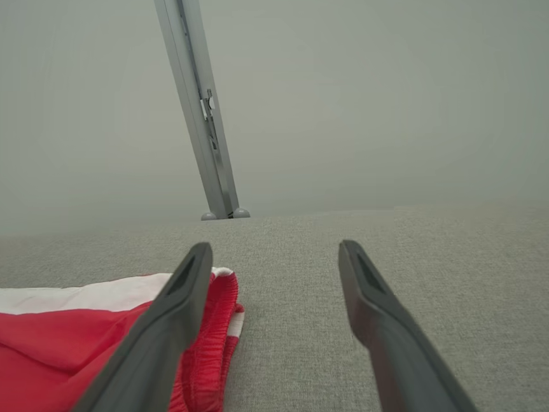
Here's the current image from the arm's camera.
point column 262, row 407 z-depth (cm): 17.9
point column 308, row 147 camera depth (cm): 64.6
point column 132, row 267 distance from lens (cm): 33.1
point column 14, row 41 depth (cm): 60.4
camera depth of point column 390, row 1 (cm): 52.0
